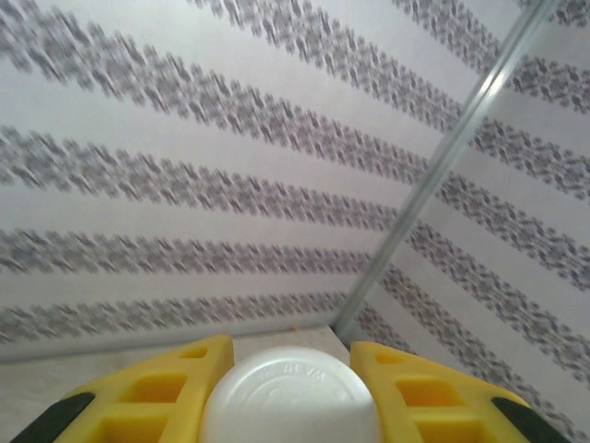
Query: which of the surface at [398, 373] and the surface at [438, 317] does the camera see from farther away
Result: The surface at [438, 317].
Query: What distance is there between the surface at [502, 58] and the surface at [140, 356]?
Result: 94.0 centimeters.
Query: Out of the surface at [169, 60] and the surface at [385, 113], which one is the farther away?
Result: The surface at [385, 113].
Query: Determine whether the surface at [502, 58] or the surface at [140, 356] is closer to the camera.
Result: The surface at [140, 356].
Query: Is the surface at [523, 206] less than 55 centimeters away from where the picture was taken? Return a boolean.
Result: False
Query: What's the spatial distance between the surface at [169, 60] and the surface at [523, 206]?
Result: 69.3 centimeters.
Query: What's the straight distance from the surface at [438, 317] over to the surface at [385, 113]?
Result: 47.4 centimeters.
